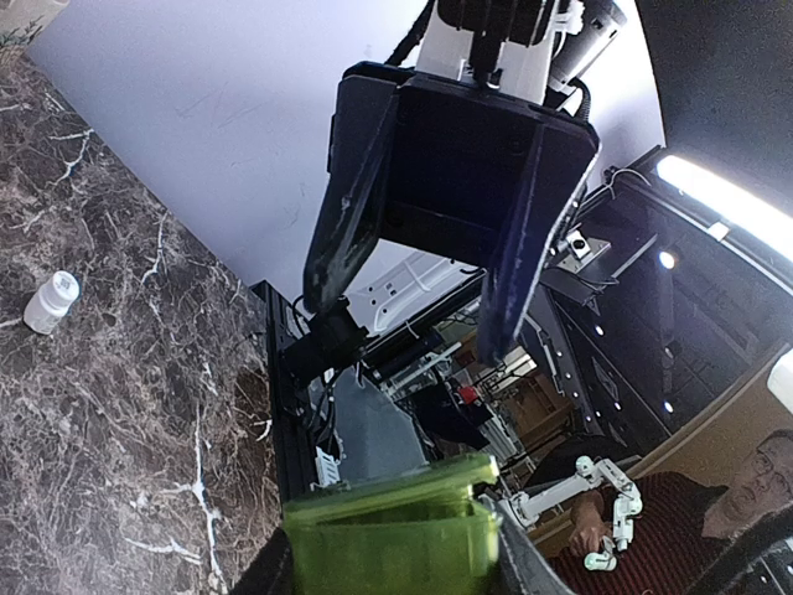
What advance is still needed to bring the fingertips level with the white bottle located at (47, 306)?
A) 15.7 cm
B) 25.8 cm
A
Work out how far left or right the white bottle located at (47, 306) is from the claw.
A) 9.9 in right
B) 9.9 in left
B
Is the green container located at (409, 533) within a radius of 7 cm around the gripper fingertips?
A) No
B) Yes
B
